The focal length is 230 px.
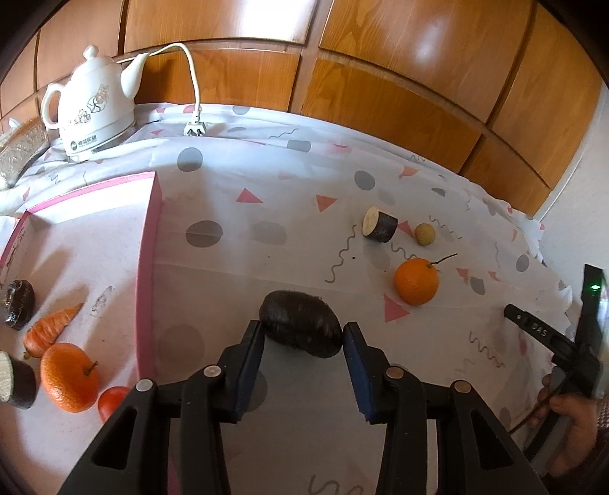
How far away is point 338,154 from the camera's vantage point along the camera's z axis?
0.275 meters

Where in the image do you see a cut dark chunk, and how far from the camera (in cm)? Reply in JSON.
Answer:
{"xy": [379, 227], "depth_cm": 20.6}

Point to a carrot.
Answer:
(48, 329)

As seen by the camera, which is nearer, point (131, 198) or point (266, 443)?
point (266, 443)

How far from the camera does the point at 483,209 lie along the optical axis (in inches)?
12.33

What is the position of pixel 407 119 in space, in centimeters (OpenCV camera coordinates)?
(19.2, -26.6, 33.6)

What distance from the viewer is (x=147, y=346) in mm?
97

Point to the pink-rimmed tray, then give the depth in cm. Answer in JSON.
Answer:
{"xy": [147, 267], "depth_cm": 12.5}

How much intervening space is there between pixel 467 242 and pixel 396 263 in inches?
6.87

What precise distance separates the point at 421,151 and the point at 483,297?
0.312m

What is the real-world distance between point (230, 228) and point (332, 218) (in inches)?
3.98

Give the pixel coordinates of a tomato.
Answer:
(114,402)

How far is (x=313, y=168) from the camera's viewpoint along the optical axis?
270 millimetres

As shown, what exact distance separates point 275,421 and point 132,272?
13.6cm

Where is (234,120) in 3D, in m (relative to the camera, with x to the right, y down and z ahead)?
(-0.113, -0.240, 0.324)

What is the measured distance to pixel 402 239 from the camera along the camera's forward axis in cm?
24.0

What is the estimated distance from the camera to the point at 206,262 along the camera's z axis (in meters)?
0.158

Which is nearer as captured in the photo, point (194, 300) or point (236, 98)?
point (194, 300)

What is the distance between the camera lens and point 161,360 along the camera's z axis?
0.357ft

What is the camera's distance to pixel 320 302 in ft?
0.392

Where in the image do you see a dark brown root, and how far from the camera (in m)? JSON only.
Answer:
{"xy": [297, 320], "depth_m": 0.106}

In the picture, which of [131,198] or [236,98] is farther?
[236,98]

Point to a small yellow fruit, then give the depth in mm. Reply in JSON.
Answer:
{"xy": [424, 234], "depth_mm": 234}
